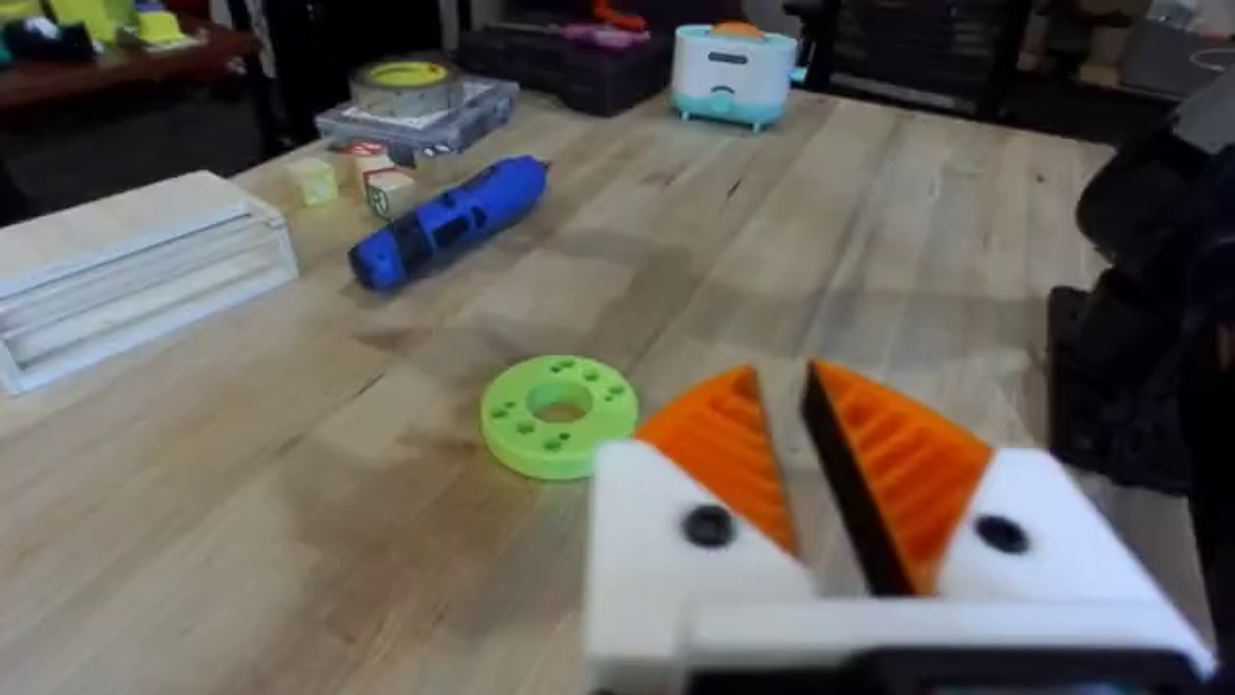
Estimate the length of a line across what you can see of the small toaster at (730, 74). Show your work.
Actual size ≈ 13.2 cm
Opposite edges: (672, 65), (790, 84)
Size in pixels = √((790 - 672)² + (84 - 65)²) = 120 px
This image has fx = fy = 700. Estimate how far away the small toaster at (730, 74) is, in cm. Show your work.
Depth = focal length × actual size / size in pixels = 700 × 13.2 / 120 = 77.0 cm
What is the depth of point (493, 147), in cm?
73.2
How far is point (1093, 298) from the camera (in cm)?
43.2
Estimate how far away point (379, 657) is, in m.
0.294
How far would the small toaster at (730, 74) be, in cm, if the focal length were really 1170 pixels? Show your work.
Depth = focal length × actual size / size in pixels = 1170 × 13.2 / 120 = 128.7 cm
